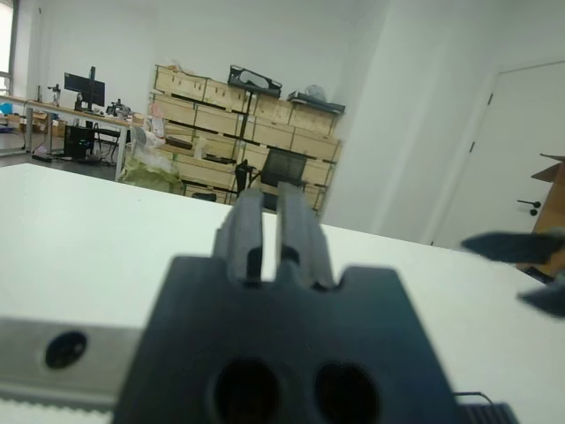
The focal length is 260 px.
As seen in the photo, which lies farther from the camera: the surface at (99,257) or the surface at (285,104)? surface at (285,104)
What depth would a depth sensor at the camera report for the surface at (380,79) (metres)? Leave out the unit. 2.55
Which is nearer in depth, the surface at (220,58) or the surface at (433,65)? surface at (433,65)
Could you check if the surface at (279,102) is closer to the camera than 6.7 m? (yes/no) yes
